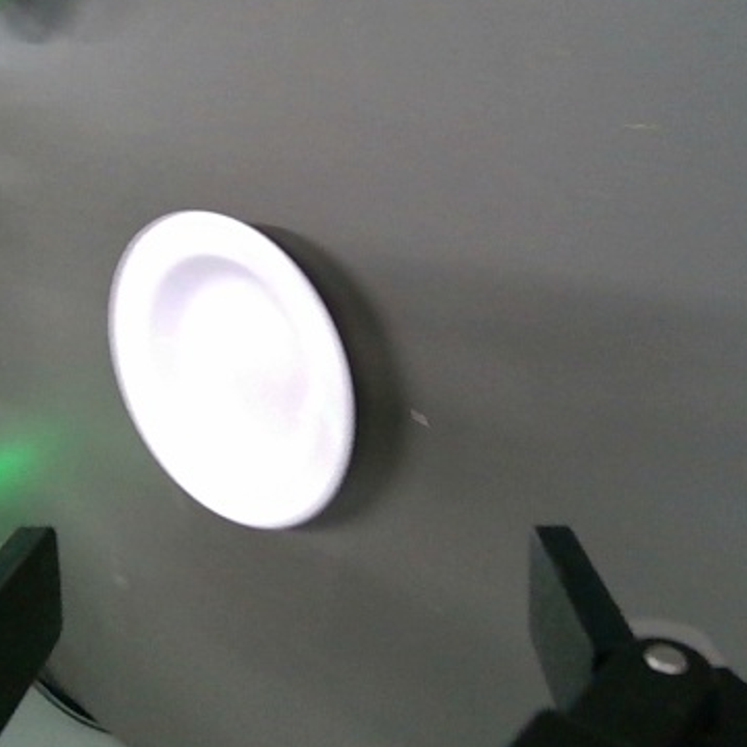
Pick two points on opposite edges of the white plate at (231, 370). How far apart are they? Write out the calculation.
Physical size ≈ 21.9 cm
Opposite edges: (157, 220), (306, 517)
Apparent size = sqrt((306 - 157)^2 + (517 - 220)^2) = 332 px
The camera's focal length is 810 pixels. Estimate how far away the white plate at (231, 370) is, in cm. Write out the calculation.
Depth = focal length * physical size / apparent size = 810 * 21.9 / 332 = 53.4 cm
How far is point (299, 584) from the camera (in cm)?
58.9
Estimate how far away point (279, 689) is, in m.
0.632
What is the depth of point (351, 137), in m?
0.472
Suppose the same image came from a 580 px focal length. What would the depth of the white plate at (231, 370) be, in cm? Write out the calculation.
Depth = focal length * physical size / apparent size = 580 * 21.9 / 332 = 38.3 cm
